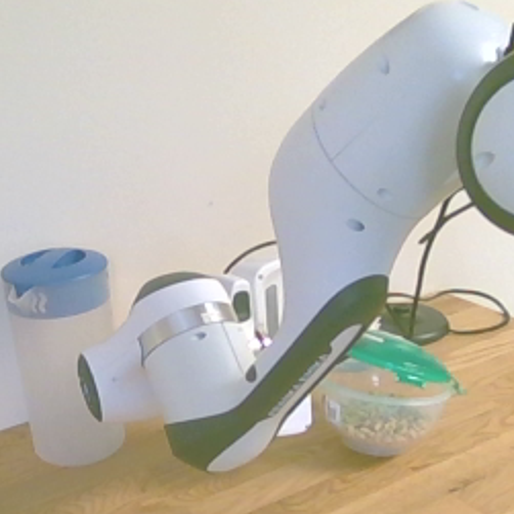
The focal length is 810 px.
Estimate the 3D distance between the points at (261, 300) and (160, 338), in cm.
17.4
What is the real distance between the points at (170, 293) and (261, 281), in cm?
15.2
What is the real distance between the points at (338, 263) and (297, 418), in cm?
38.2
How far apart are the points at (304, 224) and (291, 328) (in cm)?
8.3
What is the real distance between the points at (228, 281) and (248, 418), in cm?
21.3
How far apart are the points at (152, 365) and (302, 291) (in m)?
0.196
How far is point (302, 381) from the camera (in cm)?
61.6
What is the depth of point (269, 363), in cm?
61.6
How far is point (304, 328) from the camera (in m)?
0.580
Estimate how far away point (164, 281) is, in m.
0.724
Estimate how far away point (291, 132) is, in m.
0.547
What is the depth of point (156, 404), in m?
0.778
